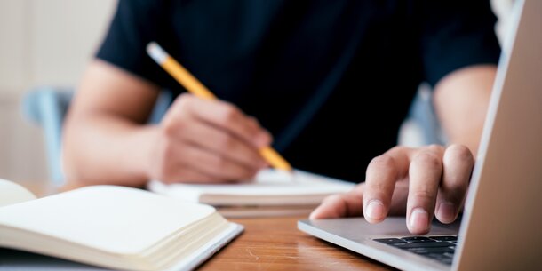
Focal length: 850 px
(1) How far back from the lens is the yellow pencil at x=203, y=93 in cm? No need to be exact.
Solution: 87
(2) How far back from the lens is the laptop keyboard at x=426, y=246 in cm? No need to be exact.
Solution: 49
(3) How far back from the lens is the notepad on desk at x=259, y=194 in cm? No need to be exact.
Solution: 67
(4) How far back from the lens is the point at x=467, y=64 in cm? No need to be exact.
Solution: 93
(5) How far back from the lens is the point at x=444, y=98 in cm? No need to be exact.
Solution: 95
